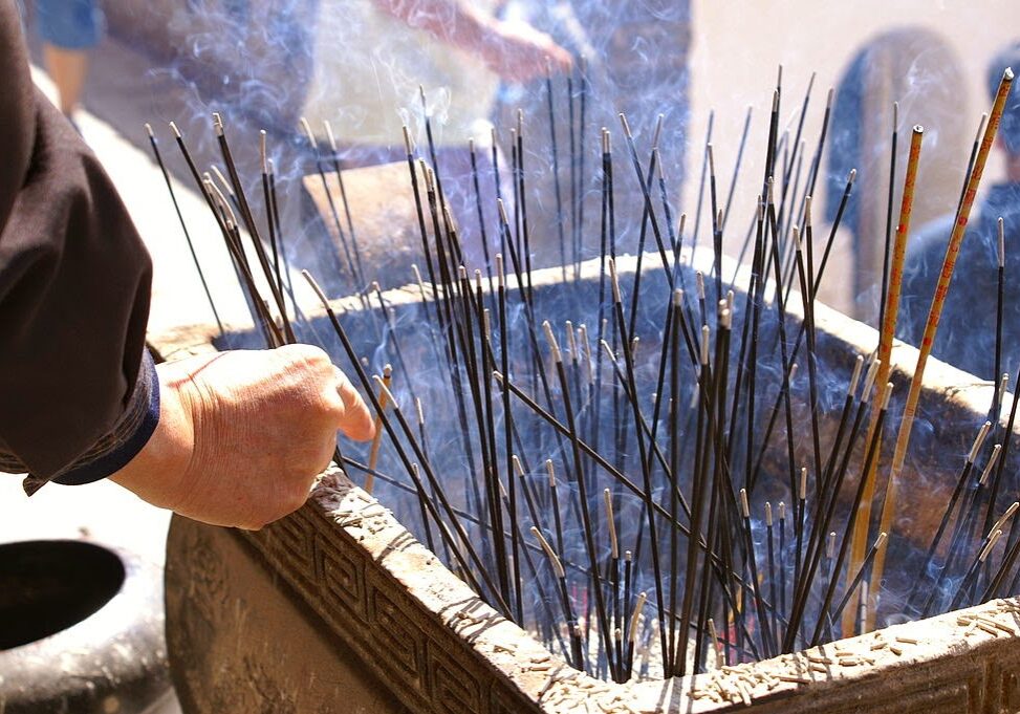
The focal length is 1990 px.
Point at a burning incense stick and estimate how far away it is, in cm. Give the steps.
Location: (935, 319)
Opposite edges: (868, 625), (1006, 71)
Apparent size = sqrt((1006 - 868)^2 + (625 - 71)^2) = 571 px
Actual size ≈ 32.0 cm
Depth = focal length * actual size / apparent size = 1990 * 32.0 / 571 = 111.5 cm
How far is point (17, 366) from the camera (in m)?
0.959
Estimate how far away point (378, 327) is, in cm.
157.9
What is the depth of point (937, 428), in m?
1.355
